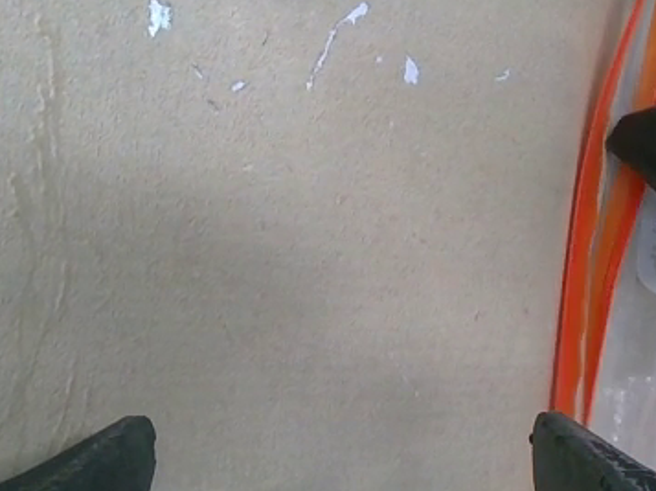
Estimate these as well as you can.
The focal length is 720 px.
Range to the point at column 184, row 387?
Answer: ~16.6 cm.
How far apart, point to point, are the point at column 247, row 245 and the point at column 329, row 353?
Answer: ~3.7 cm.
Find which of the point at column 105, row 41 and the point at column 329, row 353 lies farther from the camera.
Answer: The point at column 329, row 353.
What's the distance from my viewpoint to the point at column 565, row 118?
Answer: ~23.8 cm.
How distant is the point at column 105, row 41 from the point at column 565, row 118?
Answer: ~14.9 cm.
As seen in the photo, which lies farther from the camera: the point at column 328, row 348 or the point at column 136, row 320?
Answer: The point at column 328, row 348.
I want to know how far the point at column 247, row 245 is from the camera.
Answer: ~17.5 cm.
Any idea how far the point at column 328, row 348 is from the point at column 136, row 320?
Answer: ~5.1 cm.
